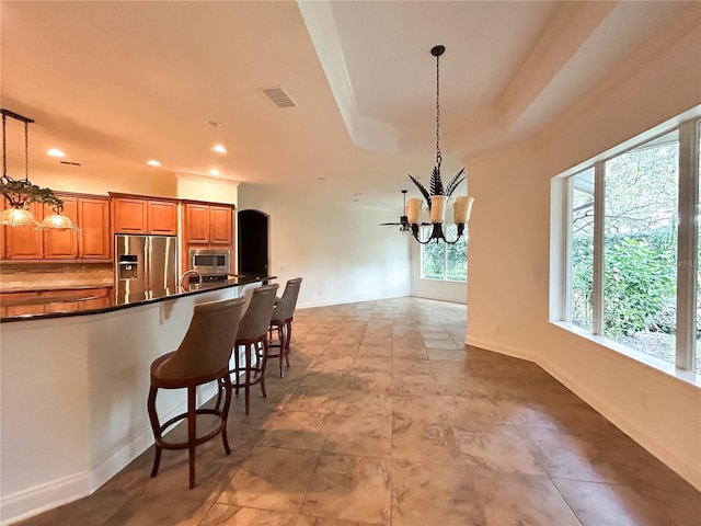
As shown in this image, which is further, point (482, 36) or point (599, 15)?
point (482, 36)

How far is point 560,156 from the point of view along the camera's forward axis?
3.31 m

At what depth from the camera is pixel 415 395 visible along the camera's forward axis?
9.73ft

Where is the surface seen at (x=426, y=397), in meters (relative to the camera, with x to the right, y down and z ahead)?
(0.76, 1.34, 2.91)

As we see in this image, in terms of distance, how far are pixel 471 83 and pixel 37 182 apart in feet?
22.3

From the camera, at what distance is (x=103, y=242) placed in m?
4.89

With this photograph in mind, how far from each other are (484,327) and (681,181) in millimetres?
2890

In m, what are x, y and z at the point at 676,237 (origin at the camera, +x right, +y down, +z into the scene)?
(2.37, -0.19, 2.12)

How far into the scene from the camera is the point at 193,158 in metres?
4.41

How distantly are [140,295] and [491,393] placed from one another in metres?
3.33

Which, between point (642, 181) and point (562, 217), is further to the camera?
point (562, 217)

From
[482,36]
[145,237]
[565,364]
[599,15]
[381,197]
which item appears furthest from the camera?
[381,197]

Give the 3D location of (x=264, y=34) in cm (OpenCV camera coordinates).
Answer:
(-56, -148, 189)

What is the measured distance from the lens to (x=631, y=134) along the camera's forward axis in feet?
7.61

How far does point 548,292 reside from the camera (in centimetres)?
359

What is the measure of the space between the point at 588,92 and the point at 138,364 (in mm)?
4327

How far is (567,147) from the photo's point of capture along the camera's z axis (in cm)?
316

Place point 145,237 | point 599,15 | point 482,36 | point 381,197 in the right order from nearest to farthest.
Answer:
point 599,15 → point 482,36 → point 145,237 → point 381,197

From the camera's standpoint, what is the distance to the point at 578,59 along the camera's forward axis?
2.15 m

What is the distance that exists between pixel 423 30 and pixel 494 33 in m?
0.58

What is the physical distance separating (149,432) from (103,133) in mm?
3426

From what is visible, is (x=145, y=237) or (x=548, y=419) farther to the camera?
(x=145, y=237)

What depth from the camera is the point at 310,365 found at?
3.79 meters
